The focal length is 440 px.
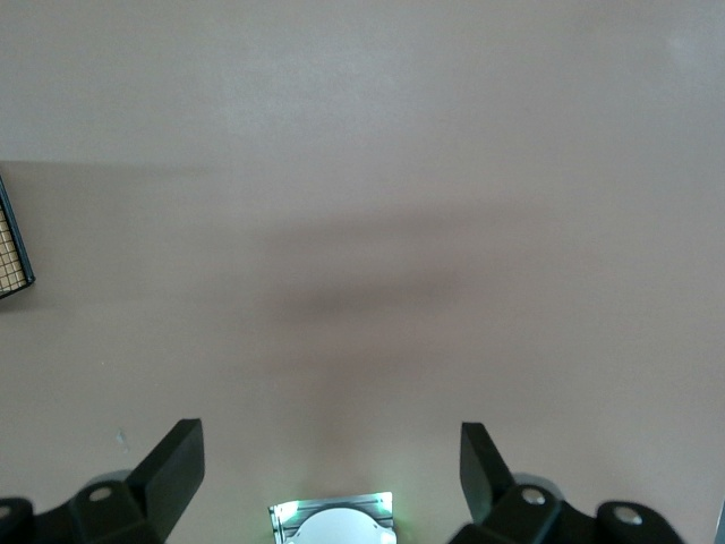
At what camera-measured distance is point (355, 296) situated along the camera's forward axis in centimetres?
60.2

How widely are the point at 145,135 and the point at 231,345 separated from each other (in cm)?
29.1

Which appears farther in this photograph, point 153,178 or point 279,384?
point 279,384

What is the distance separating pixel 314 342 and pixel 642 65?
1.810 feet

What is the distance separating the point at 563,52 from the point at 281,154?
14.36 inches

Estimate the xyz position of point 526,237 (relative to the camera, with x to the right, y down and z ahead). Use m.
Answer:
(0.217, -0.049, 0.592)

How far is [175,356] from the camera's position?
612 mm

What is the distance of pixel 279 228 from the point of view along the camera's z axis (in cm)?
56.8

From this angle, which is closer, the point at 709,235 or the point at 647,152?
the point at 647,152

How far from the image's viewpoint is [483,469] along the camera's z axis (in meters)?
0.119

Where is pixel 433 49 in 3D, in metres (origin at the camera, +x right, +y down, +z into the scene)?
(0.081, -0.266, 0.517)

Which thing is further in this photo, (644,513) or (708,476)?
(708,476)

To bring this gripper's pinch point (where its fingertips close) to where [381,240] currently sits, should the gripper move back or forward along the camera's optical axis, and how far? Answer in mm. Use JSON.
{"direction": "forward", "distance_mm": 417}

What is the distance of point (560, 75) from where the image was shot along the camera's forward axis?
1.751 feet

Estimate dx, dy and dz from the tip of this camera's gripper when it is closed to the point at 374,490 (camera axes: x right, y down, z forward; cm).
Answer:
(2.5, 28.7, 53.6)

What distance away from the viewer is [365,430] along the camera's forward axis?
665 millimetres

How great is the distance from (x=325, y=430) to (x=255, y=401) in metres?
0.114

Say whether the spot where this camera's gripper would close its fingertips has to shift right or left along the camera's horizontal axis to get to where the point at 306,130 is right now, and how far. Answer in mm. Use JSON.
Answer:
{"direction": "left", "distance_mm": 61}

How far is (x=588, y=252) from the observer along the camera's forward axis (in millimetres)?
603

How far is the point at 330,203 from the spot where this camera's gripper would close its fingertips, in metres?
0.427

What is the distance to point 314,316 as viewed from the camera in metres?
0.607

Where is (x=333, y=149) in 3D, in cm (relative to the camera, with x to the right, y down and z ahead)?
(-3.9, -15.4, 54.3)

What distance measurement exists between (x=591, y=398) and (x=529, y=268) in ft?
0.806

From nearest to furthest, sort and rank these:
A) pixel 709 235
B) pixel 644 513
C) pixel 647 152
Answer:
1. pixel 644 513
2. pixel 647 152
3. pixel 709 235

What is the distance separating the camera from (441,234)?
22.95 inches

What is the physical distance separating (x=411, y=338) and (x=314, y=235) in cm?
20.1

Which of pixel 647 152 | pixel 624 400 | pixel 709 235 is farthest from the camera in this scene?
pixel 624 400
